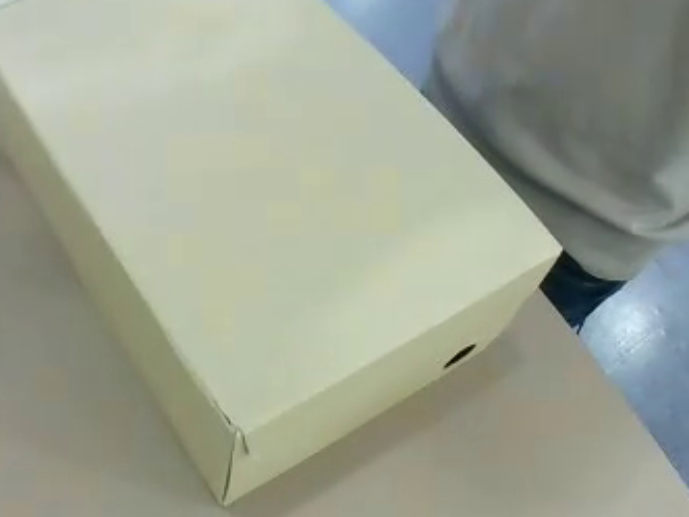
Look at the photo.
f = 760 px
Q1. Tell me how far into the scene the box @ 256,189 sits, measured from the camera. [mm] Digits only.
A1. 367

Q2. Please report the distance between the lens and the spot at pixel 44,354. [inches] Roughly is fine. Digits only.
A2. 17

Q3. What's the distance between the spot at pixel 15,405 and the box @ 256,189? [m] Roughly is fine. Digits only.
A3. 0.20

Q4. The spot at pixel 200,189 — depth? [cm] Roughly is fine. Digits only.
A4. 36

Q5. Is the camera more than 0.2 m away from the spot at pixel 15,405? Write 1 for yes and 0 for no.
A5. 1

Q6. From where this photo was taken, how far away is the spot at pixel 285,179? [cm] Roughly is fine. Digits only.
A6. 37

